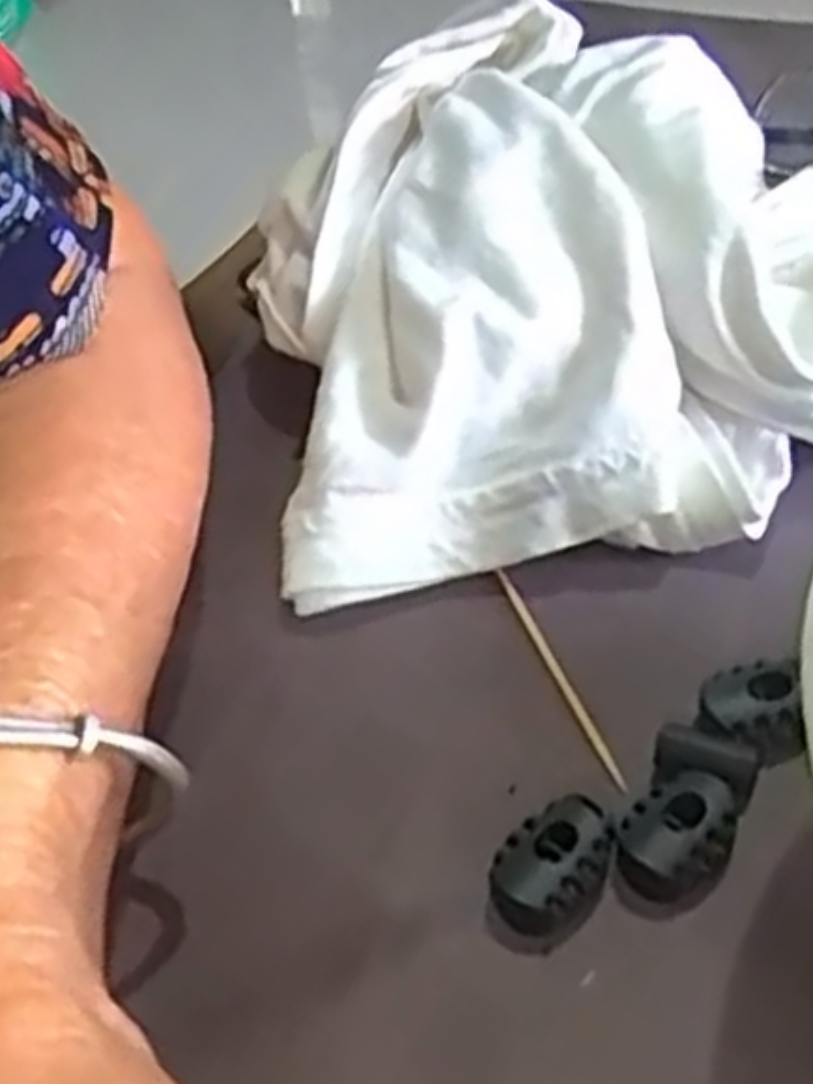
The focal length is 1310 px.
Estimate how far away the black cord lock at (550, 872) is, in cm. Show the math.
Edge pixels: (550, 802), (550, 951)
True size ≈ 2.6 cm
Size in pixels = 951 - 802 = 149 px
Distance from the camera = focal length · true size / size in pixels = 1310 · 2.6 / 149 = 22.9 cm
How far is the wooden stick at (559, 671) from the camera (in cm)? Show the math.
Edge pixels: (499, 570), (625, 794)
True size ≈ 5.2 cm
Size in pixels = √((625 - 499)² + (794 - 570)²) = 257 px
Distance from the camera = focal length · true size / size in pixels = 1310 · 5.2 / 257 = 26.5 cm
